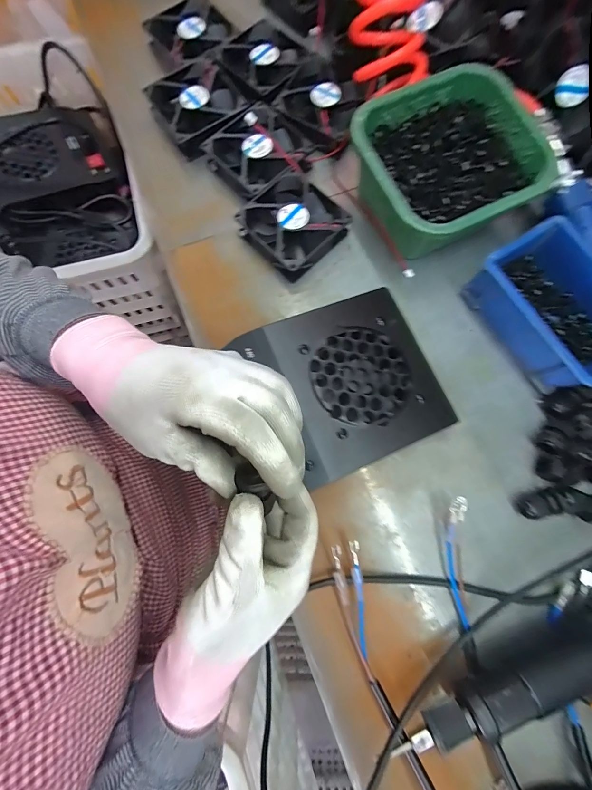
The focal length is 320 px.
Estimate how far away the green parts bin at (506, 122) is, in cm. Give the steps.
Edges: (359, 198), (528, 111)
True size ≈ 20.1 cm
Size in pixels = sqrt((528 - 359)^2 + (198 - 111)^2) = 190 px
Depth = focal length * true size / size in pixels = 320 * 20.1 / 190 = 33.9 cm
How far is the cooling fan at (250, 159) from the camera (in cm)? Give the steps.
Edges: (221, 180), (290, 125)
True size ≈ 10.2 cm
Size in pixels = sqrt((290 - 221)^2 + (180 - 125)^2) = 88 px
Depth = focal length * true size / size in pixels = 320 * 10.2 / 88 = 37.1 cm
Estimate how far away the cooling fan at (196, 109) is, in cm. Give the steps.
Edges: (145, 87), (200, 156)
True size ≈ 10.6 cm
Size in pixels = sqrt((200 - 145)^2 + (156 - 87)^2) = 88 px
Depth = focal length * true size / size in pixels = 320 * 10.6 / 88 = 38.5 cm
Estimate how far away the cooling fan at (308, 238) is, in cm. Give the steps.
Edges: (262, 193), (325, 256)
True size ≈ 9.7 cm
Size in pixels = sqrt((325 - 262)^2 + (256 - 193)^2) = 89 px
Depth = focal length * true size / size in pixels = 320 * 9.7 / 89 = 34.9 cm
